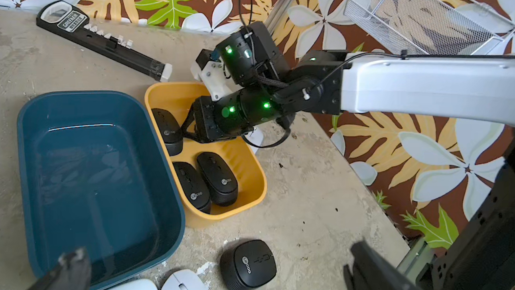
* **remaining stroke from the fingertips to the blue bin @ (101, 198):** 21.7 cm
* **L/R of the yellow box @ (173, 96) w.r.t. gripper:** left
* **the blue bin lateral side relative to the gripper:** left
